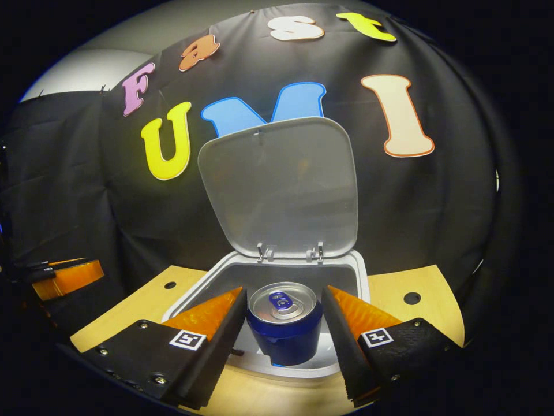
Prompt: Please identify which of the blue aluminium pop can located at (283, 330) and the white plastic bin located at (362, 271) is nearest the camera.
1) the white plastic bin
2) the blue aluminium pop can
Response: 2

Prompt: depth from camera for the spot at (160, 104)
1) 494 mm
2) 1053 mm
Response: 1

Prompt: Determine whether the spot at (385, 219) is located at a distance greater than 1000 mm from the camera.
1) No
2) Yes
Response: 1

